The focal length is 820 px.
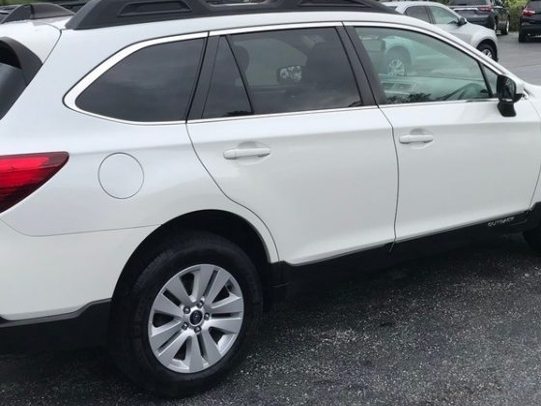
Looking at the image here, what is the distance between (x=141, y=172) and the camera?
334cm

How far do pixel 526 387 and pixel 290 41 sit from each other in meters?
1.97

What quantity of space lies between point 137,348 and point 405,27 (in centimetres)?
232

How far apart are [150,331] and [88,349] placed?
88cm

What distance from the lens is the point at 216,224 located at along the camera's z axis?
3705mm

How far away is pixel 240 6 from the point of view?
402 cm

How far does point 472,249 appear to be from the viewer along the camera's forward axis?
5.72 meters

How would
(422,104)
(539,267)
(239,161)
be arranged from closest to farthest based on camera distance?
(239,161) < (422,104) < (539,267)

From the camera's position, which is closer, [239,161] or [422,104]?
[239,161]

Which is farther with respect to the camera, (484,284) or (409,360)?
(484,284)

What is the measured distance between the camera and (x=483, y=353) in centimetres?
406

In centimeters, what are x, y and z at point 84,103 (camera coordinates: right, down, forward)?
(-76, -41, 335)

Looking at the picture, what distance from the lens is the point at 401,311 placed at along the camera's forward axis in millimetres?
4614

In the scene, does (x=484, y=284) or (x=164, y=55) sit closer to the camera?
(x=164, y=55)

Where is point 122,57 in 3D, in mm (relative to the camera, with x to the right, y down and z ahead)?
(-638, -625, 3510)

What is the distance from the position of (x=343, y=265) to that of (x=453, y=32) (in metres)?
14.3

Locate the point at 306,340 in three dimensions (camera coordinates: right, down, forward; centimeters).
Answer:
(19, 71, 426)

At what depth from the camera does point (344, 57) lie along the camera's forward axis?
4.20 m

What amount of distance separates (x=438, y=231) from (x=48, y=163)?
7.31 feet

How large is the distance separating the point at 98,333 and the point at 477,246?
3.26m

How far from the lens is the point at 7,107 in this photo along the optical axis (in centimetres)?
326

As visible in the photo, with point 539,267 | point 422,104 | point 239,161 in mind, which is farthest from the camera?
point 539,267

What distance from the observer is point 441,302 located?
4.75 m
